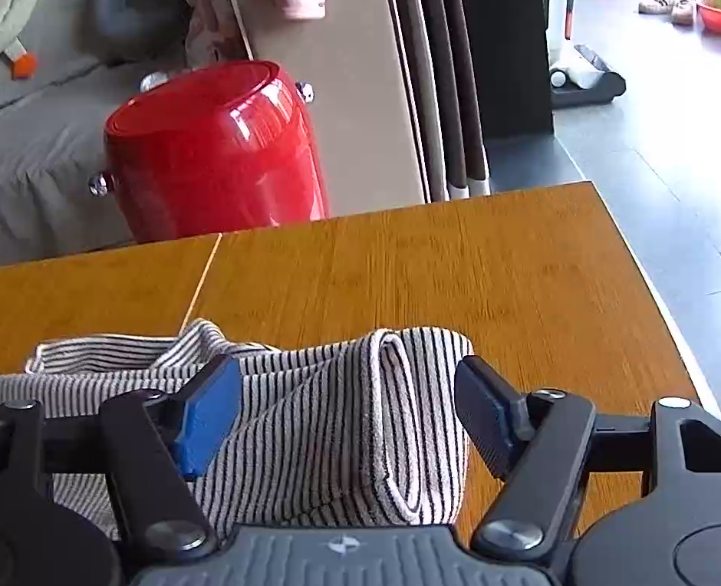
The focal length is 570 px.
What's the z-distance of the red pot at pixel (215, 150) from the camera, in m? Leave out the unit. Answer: 0.566
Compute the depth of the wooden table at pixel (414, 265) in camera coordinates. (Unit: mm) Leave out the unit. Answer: 333
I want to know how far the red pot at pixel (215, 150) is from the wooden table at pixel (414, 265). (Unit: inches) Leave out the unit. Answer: 12.7
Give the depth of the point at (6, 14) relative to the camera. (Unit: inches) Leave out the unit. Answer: 47.6
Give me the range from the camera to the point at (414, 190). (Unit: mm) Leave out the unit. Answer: 939
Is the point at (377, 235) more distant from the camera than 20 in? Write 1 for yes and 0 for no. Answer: 0
